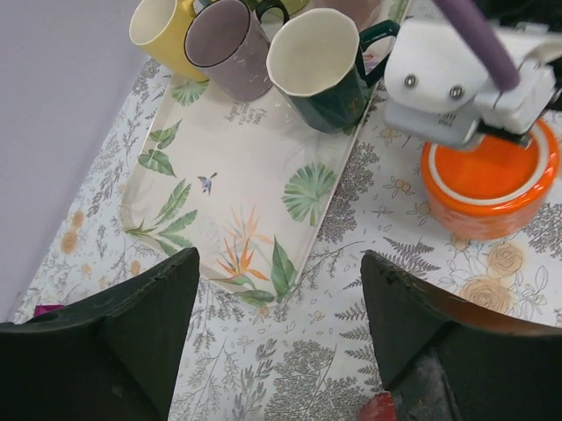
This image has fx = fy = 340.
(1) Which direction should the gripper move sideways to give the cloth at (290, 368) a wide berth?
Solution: left
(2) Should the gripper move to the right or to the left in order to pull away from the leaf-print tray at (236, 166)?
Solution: right
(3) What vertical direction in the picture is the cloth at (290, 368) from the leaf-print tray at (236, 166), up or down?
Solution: down
